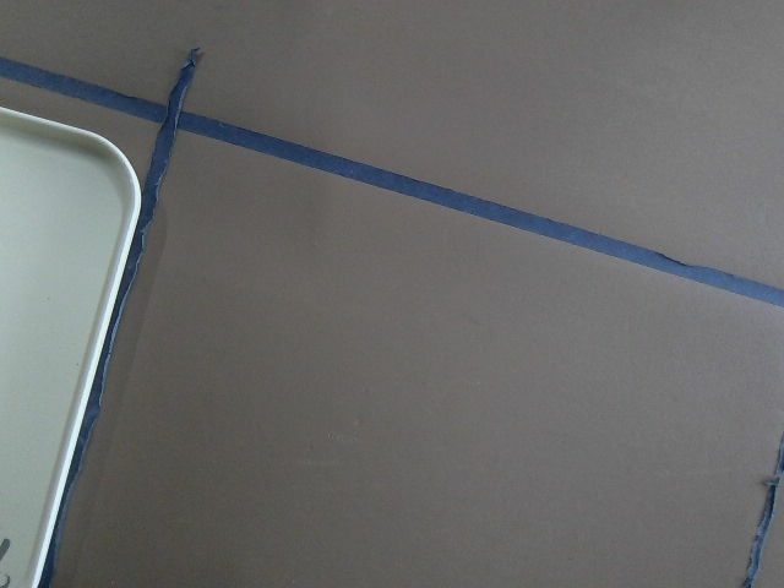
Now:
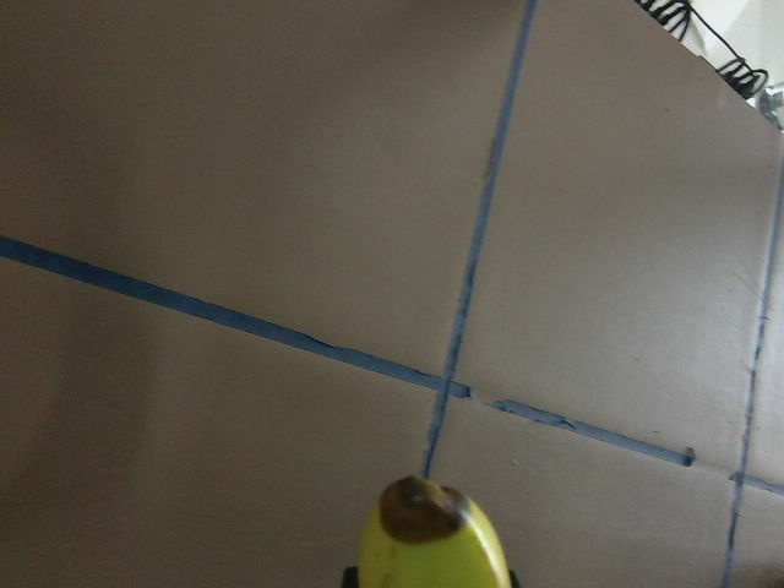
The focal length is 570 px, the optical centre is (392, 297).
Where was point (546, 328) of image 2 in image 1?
out of view
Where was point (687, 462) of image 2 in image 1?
out of view
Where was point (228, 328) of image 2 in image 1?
[580, 249]
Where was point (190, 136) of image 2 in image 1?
[536, 55]
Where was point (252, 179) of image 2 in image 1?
[598, 91]
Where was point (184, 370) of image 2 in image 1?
[540, 291]
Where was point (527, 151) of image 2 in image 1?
out of view
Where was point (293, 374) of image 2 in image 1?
[648, 295]
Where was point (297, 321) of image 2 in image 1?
[650, 239]
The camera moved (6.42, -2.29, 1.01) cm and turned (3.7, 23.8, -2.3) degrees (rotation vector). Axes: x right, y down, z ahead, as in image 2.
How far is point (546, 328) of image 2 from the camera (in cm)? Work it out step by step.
Match in image 1: out of view, so can't triangulate
Depth by eye: about 46.8 cm
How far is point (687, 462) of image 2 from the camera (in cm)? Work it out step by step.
Match in image 1: out of view, so can't triangulate
Depth by eye: about 55.6 cm
